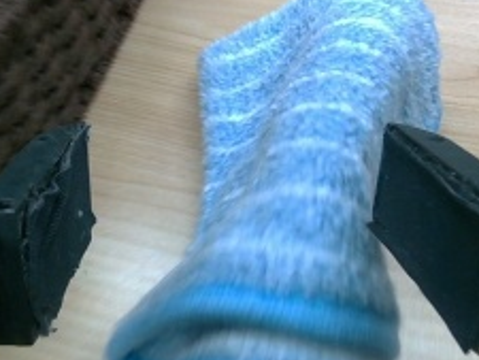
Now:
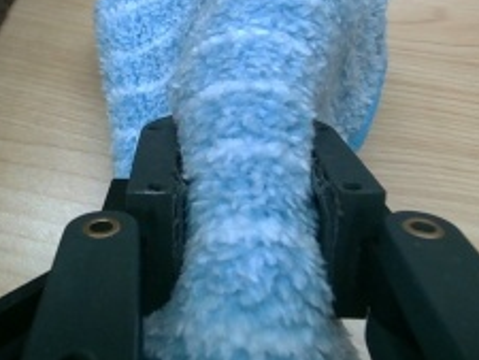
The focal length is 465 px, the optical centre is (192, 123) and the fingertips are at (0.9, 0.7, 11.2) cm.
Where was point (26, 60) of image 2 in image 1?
[122, 113]
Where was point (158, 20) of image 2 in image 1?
[250, 69]
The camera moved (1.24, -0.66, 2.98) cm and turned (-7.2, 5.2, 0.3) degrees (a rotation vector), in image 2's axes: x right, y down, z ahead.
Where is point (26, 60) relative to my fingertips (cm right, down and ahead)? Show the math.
Match in image 1: (122, 113)
Lens distortion: small
Without the rotation = (122, 113) rotated by (7.2, -5.2, -0.3) degrees = (77, 54)
Shift in x = 77 - 26 = 51 px
Pixels from centre = 77 - 192 = -115 px
Depth = (focal length * move right - pixels from centre * move ahead) / shift = (465 * 1.24 - (-115) * 2.98) / 51 = (576.6 - (-342.7)) / 51 = 919.3 / 51 = 18.0 cm
Right of the camera = (x - centre x) * depth / focal length = (26 - 192) * 18.0 / 465 = -6.4 cm
Down from the camera = (y - centre y) * depth / focal length = (60 - 123) * 18.0 / 465 = -2.4 cm
Offset = (right, down, depth) - fingertips = (-6.4, -2.4, 18.0) - (0.9, 0.7, 11.2) = (-7.3, -3.1, 6.8) cm
If I closed now, would that point be between the fingertips? no
